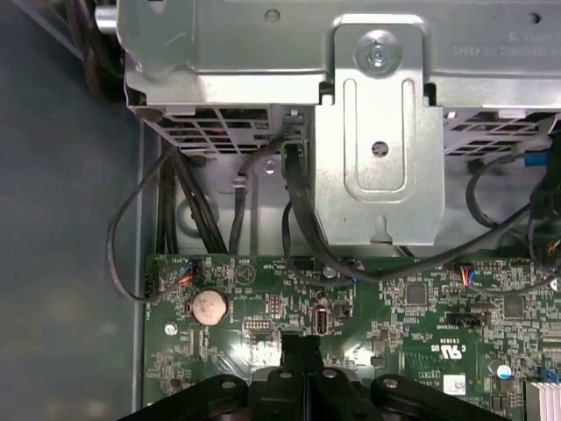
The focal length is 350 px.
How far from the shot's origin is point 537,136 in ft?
0.556

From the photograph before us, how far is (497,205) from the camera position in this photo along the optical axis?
0.222 metres

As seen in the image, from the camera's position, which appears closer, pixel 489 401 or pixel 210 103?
pixel 210 103

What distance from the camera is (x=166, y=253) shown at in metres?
0.222

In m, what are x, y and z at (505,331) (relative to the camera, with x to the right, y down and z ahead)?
(0.135, 0.069, 0.204)

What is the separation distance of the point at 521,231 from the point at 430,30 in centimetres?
13.7

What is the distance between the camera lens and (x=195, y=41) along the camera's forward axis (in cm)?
13.2

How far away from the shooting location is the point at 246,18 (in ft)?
0.432

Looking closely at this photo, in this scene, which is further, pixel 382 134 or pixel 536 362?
pixel 536 362

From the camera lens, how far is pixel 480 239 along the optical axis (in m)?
0.193

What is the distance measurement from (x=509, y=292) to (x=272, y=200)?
0.502 ft

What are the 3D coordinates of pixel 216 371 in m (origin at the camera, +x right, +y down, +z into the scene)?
(-0.036, 0.091, 0.201)

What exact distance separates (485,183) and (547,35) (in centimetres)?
10.9

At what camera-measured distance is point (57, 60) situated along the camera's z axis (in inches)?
5.01

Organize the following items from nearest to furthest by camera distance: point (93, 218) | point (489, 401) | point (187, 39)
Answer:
1. point (187, 39)
2. point (93, 218)
3. point (489, 401)

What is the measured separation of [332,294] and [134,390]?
0.418 ft

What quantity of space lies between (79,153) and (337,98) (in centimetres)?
10.6

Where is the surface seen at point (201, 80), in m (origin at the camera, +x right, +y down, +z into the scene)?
(-0.030, -0.051, 0.133)

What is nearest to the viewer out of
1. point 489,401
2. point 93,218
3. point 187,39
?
point 187,39

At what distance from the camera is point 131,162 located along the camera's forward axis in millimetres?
192

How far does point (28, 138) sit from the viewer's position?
0.112 metres

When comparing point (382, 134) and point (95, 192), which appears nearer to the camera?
point (382, 134)

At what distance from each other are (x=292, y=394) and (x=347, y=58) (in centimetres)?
11.7
